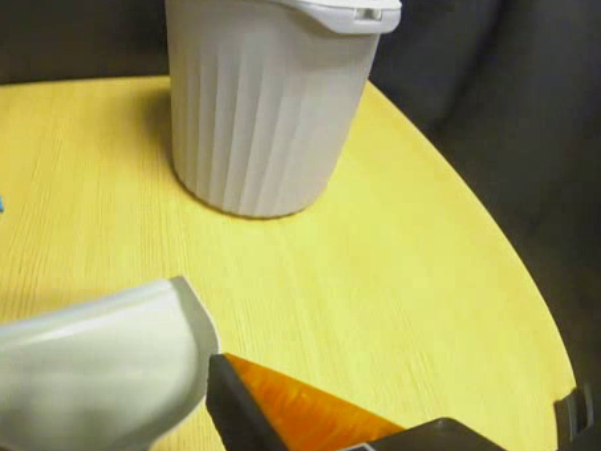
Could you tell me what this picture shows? A pale ribbed plastic object and a smooth whitish curved piece sit on a yellow wood-grain table against a dark background, with a black and orange gripper at the bottom edge.
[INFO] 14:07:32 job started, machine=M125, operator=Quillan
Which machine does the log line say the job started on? M125
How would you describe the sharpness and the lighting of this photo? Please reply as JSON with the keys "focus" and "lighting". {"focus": "slightly soft", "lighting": "bright on the table, dark in the background"}
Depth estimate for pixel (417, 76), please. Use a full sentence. By my estimate, pixel (417, 76) is 0.778 meters from the camera.
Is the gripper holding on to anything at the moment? Nothing that can be seen
